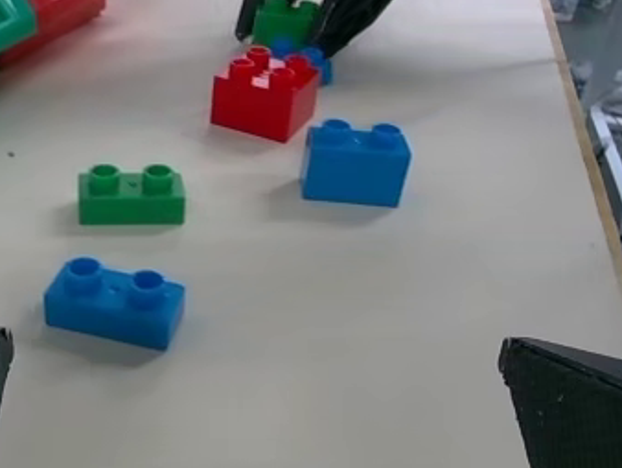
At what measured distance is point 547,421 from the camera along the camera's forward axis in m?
0.094

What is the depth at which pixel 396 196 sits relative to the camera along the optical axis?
9.72 inches

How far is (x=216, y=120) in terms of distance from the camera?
286mm

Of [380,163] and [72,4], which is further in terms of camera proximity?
[72,4]

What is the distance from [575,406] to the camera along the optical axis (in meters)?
0.087

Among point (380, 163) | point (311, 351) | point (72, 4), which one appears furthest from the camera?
point (72, 4)

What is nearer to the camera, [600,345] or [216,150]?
[600,345]

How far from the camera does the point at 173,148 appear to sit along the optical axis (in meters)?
0.268

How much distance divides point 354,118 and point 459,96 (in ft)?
0.188

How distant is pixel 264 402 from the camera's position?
0.536ft

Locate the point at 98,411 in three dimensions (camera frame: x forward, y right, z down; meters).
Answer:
(0.154, -0.047, 0.039)

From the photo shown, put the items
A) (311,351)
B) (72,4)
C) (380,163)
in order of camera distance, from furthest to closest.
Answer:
(72,4), (380,163), (311,351)

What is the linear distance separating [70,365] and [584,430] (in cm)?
11.9

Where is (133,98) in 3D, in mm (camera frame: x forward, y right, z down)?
(298, -73, -56)

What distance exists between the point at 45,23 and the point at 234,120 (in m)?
0.085

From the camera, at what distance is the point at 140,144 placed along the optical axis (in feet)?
0.871

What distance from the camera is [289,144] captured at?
0.919ft

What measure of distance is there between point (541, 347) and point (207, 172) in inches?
6.83

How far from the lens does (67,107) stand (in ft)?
0.929

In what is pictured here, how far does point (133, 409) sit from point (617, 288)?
148mm

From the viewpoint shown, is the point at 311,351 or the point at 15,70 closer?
the point at 311,351

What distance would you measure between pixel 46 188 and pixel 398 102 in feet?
0.519

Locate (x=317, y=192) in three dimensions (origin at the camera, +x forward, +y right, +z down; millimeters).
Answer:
(246, 1, -13)
